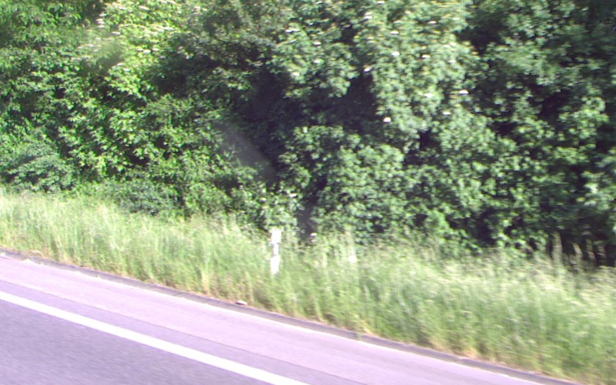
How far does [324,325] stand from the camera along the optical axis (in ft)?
30.8

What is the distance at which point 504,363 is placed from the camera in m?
7.74

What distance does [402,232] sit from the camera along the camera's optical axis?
12363 mm

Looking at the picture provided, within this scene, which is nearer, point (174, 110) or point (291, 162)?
point (291, 162)

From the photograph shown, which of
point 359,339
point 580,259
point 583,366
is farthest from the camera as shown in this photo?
point 580,259

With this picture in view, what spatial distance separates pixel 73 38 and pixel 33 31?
1.08 meters

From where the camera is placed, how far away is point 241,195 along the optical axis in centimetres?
1510

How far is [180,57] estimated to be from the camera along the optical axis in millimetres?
16661

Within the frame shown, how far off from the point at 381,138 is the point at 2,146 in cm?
1444

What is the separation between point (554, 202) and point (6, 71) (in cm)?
1712

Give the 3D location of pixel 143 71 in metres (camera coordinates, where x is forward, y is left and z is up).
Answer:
(16.99, 4.19, 2.97)

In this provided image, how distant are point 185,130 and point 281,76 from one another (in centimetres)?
380

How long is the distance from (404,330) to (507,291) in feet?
5.09

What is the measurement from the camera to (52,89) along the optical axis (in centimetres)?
1954

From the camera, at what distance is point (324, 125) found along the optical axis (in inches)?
536

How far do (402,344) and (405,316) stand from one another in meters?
0.49

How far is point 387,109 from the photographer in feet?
39.2

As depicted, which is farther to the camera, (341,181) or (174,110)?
(174,110)

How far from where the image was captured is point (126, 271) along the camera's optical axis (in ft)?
40.7

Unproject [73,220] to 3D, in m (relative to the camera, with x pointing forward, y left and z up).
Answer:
(15.24, 5.39, -0.66)

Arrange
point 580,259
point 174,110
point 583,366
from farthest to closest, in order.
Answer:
point 174,110, point 580,259, point 583,366

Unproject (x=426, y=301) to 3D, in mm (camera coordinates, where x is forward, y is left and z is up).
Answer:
(8812, -1720, -1509)

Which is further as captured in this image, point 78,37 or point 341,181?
point 78,37
